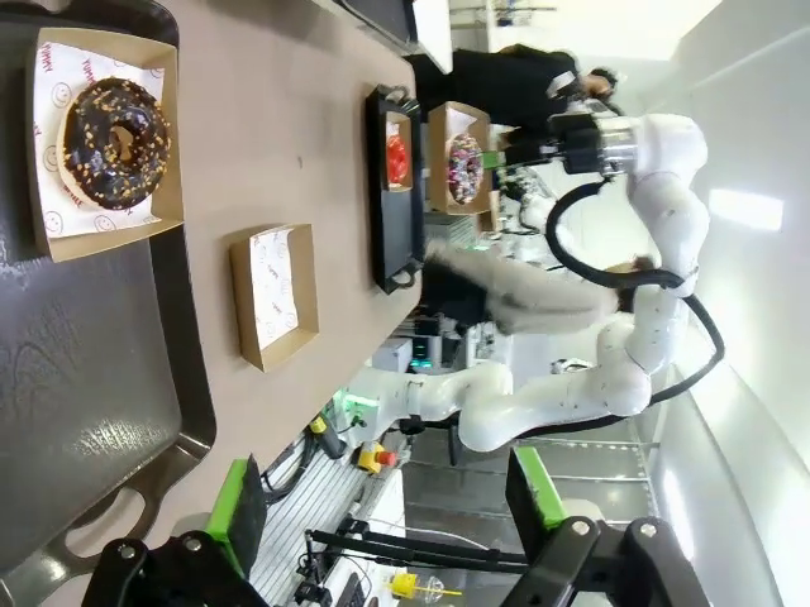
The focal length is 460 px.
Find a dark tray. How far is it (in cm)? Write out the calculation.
Position in the image: (398, 211)
Edges: (391, 88), (400, 287)
Apparent size = √((400 − 391)² + (287 − 88)²) = 199 px
Real size ≈ 40.4 cm
Depth = focal length × real size ÷ apparent size = 460 × 40.4 ÷ 199 = 93.4 cm
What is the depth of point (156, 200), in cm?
31.6
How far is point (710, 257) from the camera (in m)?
2.95
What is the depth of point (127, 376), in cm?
31.1
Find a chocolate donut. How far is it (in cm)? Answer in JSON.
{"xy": [108, 173], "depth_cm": 24.0}
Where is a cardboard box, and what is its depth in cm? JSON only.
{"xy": [287, 344], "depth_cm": 53.2}
